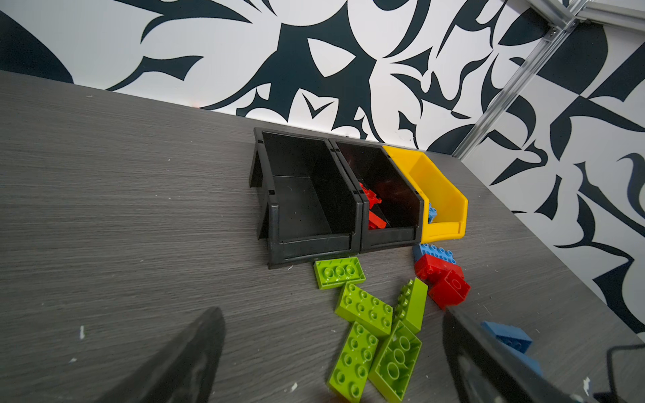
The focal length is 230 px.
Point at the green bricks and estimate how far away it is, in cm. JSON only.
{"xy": [364, 308], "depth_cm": 26.3}
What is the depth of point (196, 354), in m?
0.078
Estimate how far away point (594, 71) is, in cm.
56.1
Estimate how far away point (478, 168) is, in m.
0.778
